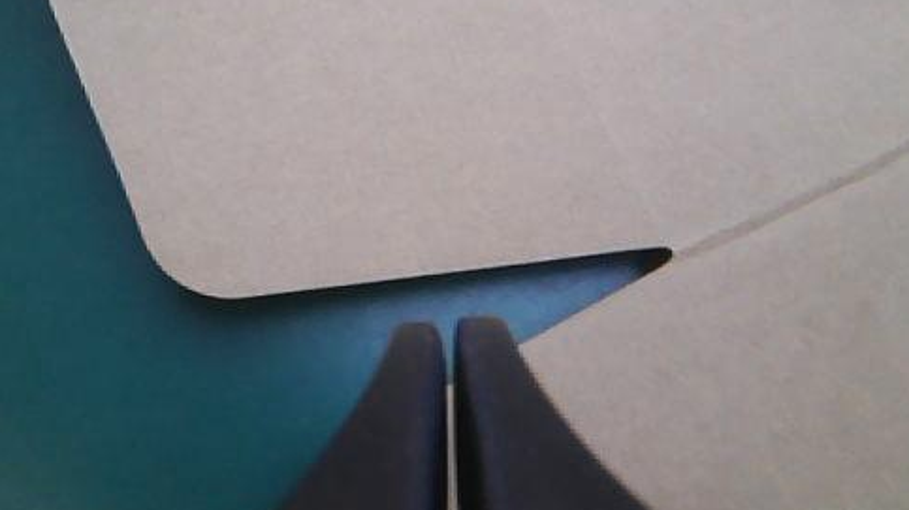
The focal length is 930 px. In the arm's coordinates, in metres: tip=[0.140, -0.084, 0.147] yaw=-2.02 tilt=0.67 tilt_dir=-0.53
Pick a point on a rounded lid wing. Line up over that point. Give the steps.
Rounded lid wing: pixel (467, 25)
Going straight down, the gripper lands at: (426, 408)
Offset right in the image: about 0.012 m
Offset up in the image: about 0.087 m
Image right, in the arm's axes = (cos(yaw), sin(yaw)) = (cos(-2.02), sin(-2.02)) = (-0.434, -0.901)
Image up, in the arm's axes = (-sin(yaw), cos(yaw)) = (0.901, -0.434)
Move = offset right * image right + offset up * image up = 0.012 * (-0.434, -0.901) + 0.087 * (0.901, -0.434) = (0.073, -0.049) m
Target = tip + move = (0.140, -0.084) + (0.073, -0.049) = (0.213, -0.133) m
Distance to move = sqrt(0.073^2 + (-0.049)^2) = 0.088 m
Lined up already (within 0.02 m)? 0.088 >= 0.02, so no
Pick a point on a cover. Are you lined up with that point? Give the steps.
Cover: pixel (354, 42)
Going straight down, the gripper lands at: (426, 408)
Offset right in the image: about -0.015 m
Offset up in the image: about 0.082 m
Image right, in the arm's axes = (cos(yaw), sin(yaw)) = (cos(-2.02), sin(-2.02)) = (-0.434, -0.901)
Image up, in the arm's axes = (-sin(yaw), cos(yaw)) = (0.901, -0.434)
Move = offset right * image right + offset up * image up = -0.015 * (-0.434, -0.901) + 0.082 * (0.901, -0.434) = (0.080, -0.022) m
Target = tip + move = (0.140, -0.084) + (0.080, -0.022) = (0.220, -0.106) m
Distance to move = sqrt(0.080^2 + (-0.022)^2) = 0.083 m
Lined up (within 0.02 m)? 0.083 >= 0.02, so no
